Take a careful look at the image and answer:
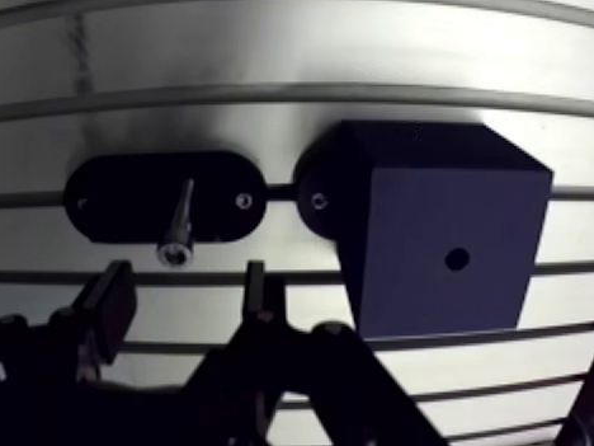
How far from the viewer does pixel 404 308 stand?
191 millimetres

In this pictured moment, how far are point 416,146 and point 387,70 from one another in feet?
0.168

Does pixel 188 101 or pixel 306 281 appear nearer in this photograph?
pixel 188 101

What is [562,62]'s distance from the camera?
0.219 meters

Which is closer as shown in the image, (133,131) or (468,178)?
(468,178)

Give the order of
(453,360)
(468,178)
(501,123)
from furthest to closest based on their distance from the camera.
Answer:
1. (453,360)
2. (501,123)
3. (468,178)

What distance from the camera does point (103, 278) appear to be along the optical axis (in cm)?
15.3

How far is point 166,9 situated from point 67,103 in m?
0.072

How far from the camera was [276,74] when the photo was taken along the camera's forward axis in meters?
0.218

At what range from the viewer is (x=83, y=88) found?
0.704 ft

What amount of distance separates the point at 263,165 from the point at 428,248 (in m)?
0.095

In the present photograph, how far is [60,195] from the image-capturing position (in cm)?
24.4

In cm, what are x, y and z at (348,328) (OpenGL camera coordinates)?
(1.4, -2.8, -12.8)

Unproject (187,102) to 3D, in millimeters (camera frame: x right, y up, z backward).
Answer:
(-53, 58, -226)

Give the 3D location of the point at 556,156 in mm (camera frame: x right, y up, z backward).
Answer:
(144, 37, -241)

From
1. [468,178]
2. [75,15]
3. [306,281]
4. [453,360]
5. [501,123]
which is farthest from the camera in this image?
[453,360]

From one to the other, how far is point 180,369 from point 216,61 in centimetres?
18.7

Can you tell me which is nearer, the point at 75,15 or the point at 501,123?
the point at 75,15

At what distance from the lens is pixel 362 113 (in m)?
0.229

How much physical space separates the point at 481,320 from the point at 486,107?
0.353 ft

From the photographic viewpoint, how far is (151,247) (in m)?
0.252

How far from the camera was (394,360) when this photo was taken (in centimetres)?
29.5

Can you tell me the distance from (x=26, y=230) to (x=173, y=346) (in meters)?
0.114
